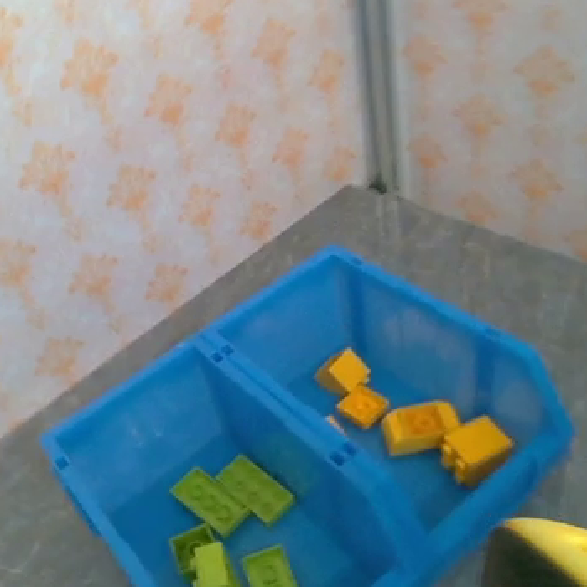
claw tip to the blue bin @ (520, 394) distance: 17.5 in.
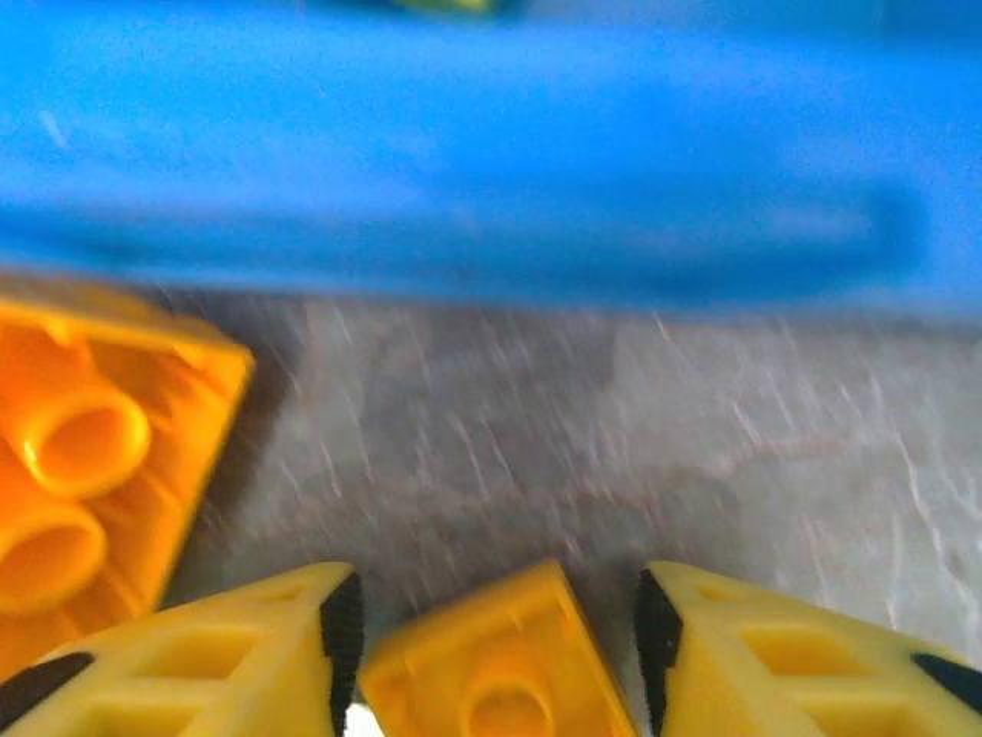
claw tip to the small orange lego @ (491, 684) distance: 0.6 in.
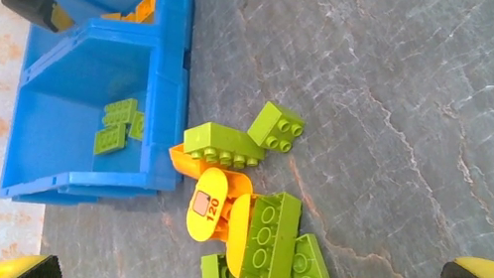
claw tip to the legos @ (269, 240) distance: 7.4 in.
